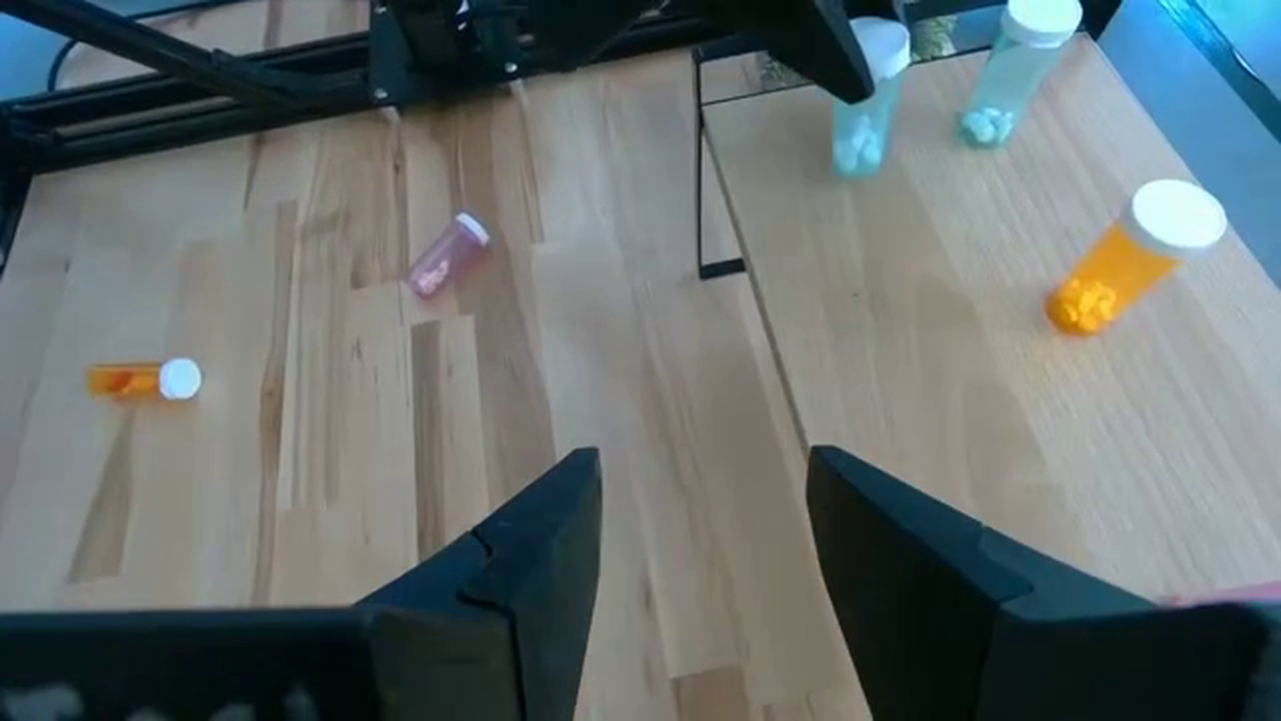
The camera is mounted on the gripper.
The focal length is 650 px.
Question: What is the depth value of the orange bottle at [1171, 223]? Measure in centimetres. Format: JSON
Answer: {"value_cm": 19.7}

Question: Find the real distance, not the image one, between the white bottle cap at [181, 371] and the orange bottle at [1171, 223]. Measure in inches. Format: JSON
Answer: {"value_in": 20.6}

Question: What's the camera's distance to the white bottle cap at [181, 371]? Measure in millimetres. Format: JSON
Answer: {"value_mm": 423}

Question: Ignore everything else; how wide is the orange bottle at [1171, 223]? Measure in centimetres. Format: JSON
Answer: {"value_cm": 2.5}

